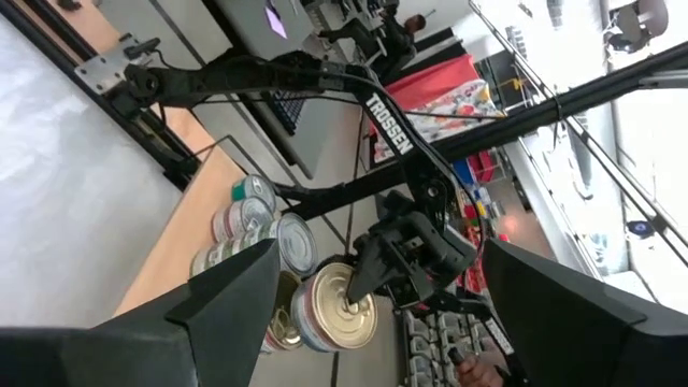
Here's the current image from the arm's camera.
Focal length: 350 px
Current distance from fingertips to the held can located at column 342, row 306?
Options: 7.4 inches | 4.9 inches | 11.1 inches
11.1 inches
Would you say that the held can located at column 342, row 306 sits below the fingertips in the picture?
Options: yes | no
yes
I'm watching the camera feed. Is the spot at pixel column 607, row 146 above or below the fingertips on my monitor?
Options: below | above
above
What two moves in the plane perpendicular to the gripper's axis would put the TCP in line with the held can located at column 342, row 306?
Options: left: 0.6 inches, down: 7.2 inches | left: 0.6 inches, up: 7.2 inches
left: 0.6 inches, down: 7.2 inches
